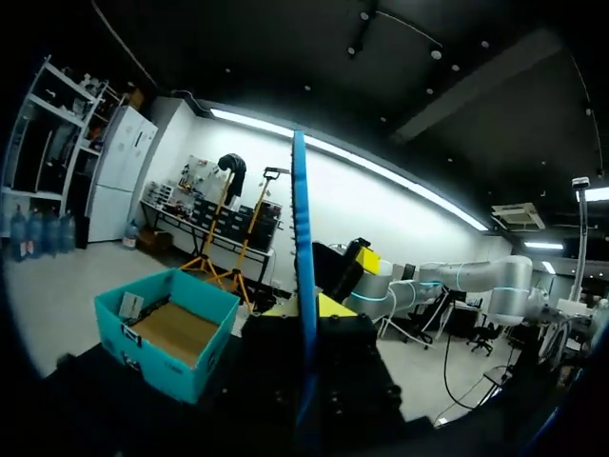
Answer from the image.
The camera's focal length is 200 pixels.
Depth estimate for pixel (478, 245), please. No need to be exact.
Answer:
Approx. 345 centimetres.
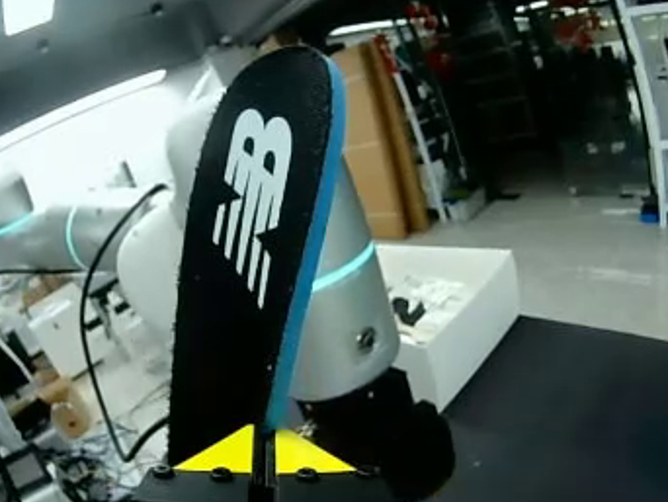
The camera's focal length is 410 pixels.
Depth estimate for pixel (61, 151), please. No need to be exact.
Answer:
Approx. 380 centimetres.
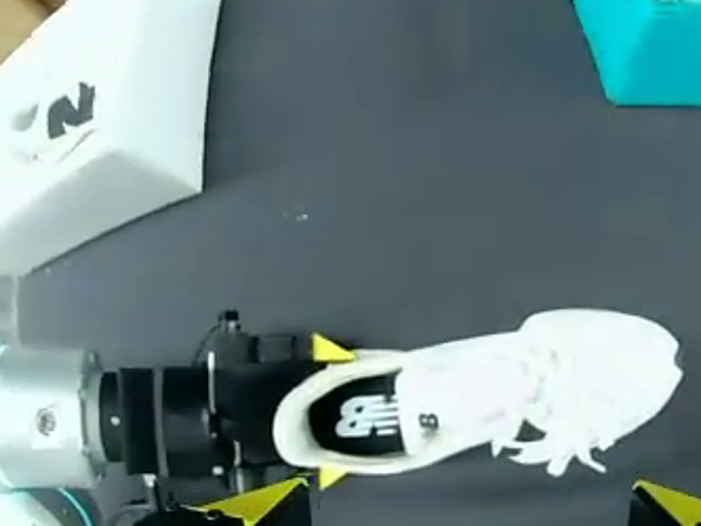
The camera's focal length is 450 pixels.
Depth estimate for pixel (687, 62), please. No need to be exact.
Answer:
Approx. 25 centimetres.
